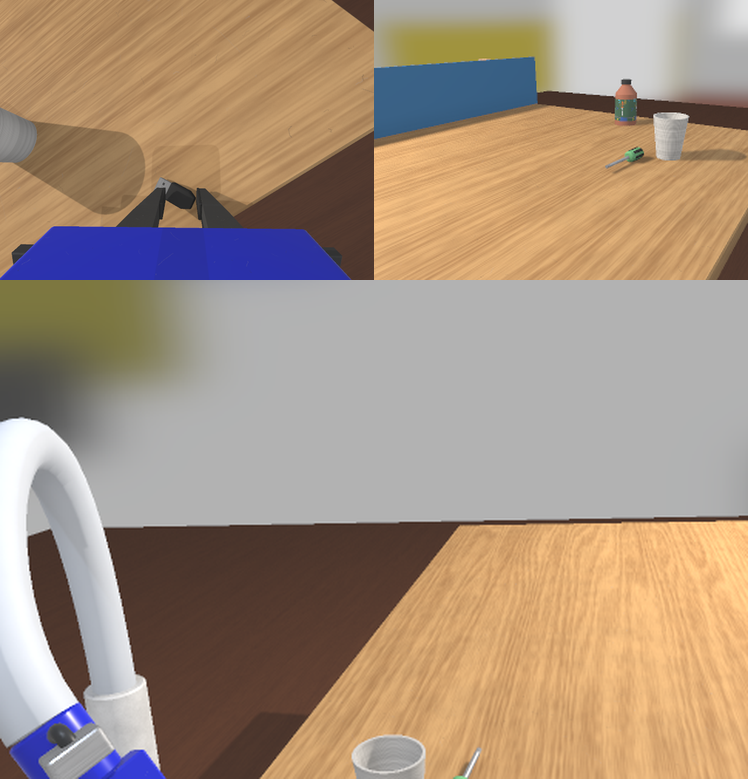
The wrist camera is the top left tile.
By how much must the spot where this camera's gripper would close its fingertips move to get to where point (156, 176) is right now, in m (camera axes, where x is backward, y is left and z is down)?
(-0.019, 0.022, -0.011)

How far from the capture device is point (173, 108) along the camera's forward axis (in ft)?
0.65

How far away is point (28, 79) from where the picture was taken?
0.27 metres

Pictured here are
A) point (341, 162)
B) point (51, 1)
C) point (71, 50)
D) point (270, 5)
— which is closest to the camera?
point (270, 5)

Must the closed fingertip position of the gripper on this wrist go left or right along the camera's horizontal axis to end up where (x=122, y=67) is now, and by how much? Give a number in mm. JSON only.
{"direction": "left", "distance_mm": 64}

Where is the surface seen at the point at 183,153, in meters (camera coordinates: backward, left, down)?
(-0.183, 0.003, 0.011)

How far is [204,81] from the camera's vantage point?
0.636 ft

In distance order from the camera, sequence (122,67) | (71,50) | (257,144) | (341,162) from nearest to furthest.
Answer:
(257,144) → (122,67) → (71,50) → (341,162)

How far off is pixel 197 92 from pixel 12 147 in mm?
194

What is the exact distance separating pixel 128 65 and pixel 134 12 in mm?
67

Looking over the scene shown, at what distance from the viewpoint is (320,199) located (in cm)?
73.7

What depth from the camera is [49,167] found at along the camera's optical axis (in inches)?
8.92

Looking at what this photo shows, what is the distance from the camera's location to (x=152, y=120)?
0.660ft

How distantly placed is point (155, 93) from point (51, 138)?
0.417 ft

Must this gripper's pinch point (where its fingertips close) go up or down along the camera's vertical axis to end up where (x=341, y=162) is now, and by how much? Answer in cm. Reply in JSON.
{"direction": "down", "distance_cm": 3.5}

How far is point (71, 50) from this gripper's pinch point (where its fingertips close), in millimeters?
221

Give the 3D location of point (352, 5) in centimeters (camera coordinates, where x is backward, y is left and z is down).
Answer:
(-86.0, -65.3, -53.3)

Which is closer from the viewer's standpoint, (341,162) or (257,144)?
(257,144)

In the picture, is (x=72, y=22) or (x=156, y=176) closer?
(x=156, y=176)

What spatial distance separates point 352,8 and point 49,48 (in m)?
1.08

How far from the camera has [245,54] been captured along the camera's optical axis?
0.616 ft

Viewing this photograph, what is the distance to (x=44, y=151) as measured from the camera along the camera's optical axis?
0.23 meters

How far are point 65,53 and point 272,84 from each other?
24.1 centimetres

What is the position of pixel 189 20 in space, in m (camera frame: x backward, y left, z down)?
(-0.216, -0.002, -0.119)

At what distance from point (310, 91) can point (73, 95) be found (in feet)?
0.76

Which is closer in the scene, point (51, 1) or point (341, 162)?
point (51, 1)

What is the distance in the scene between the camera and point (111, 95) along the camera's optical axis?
0.734 ft
